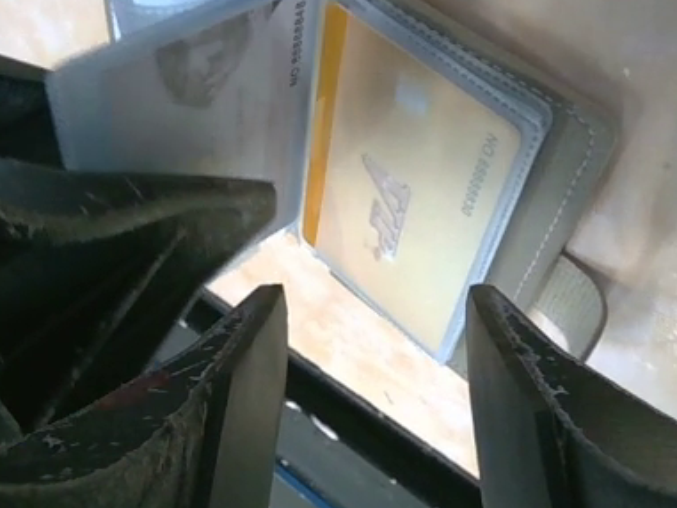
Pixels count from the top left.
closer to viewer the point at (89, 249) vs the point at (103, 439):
the point at (103, 439)
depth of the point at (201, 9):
6.2 inches
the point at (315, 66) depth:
7.3 inches
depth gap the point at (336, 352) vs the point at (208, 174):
3.9 inches
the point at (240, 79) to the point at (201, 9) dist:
0.8 inches
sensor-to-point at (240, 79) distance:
6.7 inches
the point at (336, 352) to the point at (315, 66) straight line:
4.9 inches
